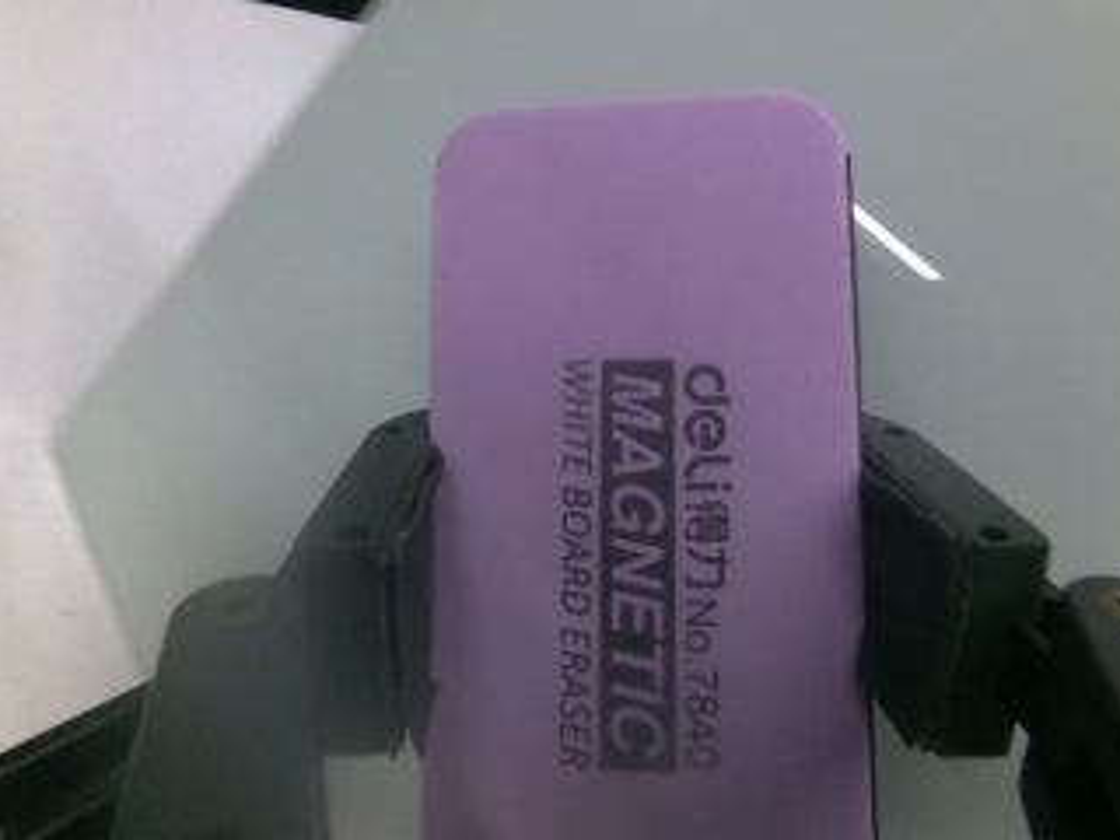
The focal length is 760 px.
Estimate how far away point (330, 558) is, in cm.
6.5
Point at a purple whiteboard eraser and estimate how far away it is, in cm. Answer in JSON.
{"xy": [652, 701], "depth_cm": 7.3}
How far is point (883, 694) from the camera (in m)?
0.07
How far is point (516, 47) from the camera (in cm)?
14.3
